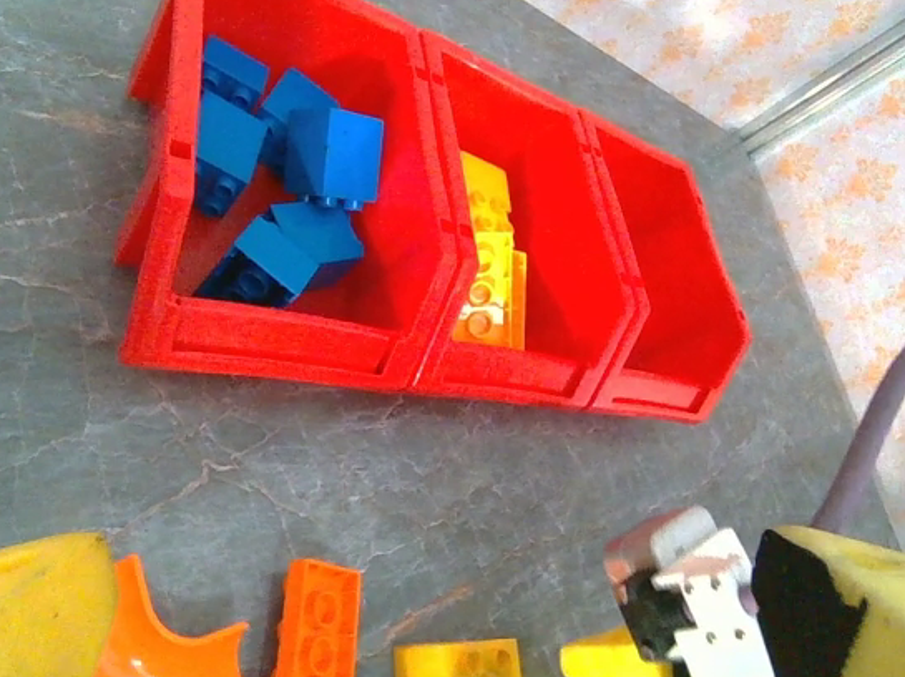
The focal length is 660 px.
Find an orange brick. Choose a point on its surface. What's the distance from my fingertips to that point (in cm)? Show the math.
Where the fingertips would meet: at (430, 563), depth ≈ 9.4 cm
Orange brick: at (316, 644), depth ≈ 23.7 cm
Ahead = object depth − fingertip depth = 23.7 − 9.4 = 14.3 cm
Right of the fingertips ≈ -4.0 cm
Down from the fingertips ≈ 8.3 cm
Total distance = √(ahead² + right² + down²) = √(14.3² + (-4.0)² + 8.3²) = 17.0 cm
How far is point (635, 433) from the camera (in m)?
0.432
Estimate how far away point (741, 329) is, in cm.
41.2
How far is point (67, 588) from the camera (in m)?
0.086
